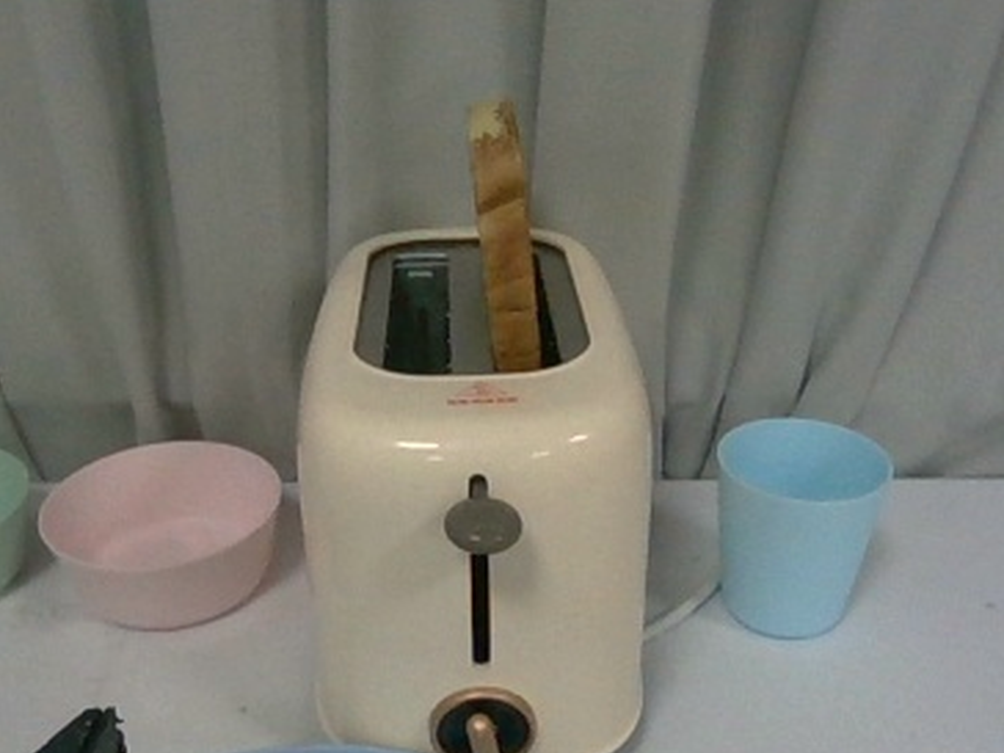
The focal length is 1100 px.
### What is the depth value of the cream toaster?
35.0 centimetres.

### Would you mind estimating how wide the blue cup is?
6.4 centimetres.

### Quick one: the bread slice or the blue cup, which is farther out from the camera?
The blue cup.

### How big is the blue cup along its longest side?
10.1 centimetres.

